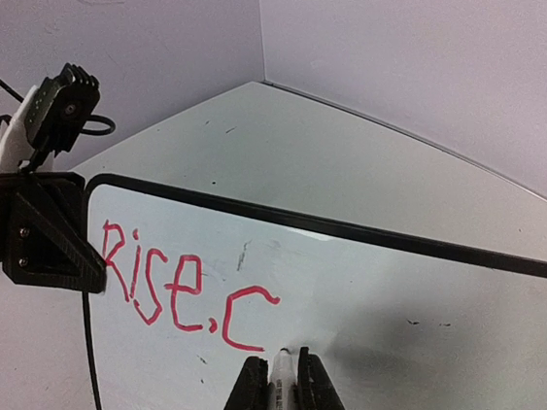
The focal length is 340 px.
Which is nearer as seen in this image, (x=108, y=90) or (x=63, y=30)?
(x=63, y=30)

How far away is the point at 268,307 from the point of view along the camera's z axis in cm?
13.7

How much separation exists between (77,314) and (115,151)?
341mm

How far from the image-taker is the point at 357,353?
0.125 metres

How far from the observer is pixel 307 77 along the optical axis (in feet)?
2.256

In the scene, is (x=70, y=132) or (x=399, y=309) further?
(x=70, y=132)

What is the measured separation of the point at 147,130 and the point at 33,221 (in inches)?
19.10

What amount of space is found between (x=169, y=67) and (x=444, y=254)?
2.072ft

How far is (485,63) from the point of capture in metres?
0.403

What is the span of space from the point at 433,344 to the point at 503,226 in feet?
1.120

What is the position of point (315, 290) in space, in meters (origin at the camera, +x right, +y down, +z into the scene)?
(0.016, 0.034, 0.129)

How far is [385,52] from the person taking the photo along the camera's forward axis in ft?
1.722

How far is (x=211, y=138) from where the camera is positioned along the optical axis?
56.5 centimetres

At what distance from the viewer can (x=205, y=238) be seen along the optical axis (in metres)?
0.144

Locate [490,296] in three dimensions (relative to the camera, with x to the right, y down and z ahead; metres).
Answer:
(0.082, 0.035, 0.106)

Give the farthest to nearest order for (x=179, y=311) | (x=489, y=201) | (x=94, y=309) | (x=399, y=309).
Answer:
(x=489, y=201) → (x=94, y=309) → (x=179, y=311) → (x=399, y=309)

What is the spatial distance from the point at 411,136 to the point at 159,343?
0.542 meters

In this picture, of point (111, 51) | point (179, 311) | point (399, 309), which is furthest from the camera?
point (111, 51)

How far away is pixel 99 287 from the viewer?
168mm

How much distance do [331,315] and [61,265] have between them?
6.38 inches

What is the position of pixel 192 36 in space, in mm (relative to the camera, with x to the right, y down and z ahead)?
(-163, -338, 603)

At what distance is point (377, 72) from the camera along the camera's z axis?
0.559 meters

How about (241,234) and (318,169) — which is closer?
(241,234)
